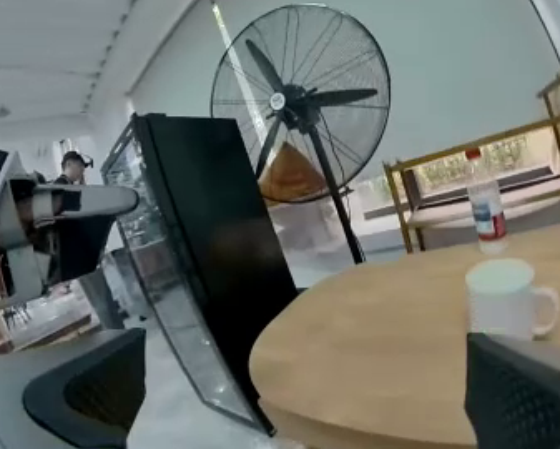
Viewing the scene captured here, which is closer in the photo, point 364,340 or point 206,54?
point 364,340

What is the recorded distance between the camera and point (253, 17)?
1.427 meters

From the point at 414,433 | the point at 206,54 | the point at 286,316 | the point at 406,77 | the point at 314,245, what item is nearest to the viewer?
the point at 414,433

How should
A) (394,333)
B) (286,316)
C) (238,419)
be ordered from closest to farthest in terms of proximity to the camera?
1. (394,333)
2. (286,316)
3. (238,419)

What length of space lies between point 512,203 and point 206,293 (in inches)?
37.44

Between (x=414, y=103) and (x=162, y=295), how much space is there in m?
1.388

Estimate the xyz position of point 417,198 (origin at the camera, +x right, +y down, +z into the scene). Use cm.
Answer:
(64.7, -11.8, 107.3)

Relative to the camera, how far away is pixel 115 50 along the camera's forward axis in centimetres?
209.6

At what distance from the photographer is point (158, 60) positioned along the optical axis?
2.147 meters

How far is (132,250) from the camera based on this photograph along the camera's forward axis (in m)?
0.829

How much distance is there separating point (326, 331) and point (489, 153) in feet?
4.158

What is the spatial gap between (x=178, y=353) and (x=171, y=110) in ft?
7.208

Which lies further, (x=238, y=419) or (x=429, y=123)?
(x=429, y=123)

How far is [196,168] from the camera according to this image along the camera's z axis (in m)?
0.708

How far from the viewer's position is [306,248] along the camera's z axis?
4.813 feet

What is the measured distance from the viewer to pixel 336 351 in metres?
0.376

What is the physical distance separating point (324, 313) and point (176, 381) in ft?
3.676

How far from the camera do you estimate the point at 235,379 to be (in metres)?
0.662

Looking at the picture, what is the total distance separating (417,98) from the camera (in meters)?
1.063

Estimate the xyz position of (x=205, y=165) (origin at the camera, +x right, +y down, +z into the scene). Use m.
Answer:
(-0.227, -0.177, 0.734)

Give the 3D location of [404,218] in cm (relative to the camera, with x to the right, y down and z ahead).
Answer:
(46.1, -1.9, 86.4)

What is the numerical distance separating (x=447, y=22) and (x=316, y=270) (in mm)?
1498

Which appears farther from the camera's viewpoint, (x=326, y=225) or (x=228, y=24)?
(x=228, y=24)
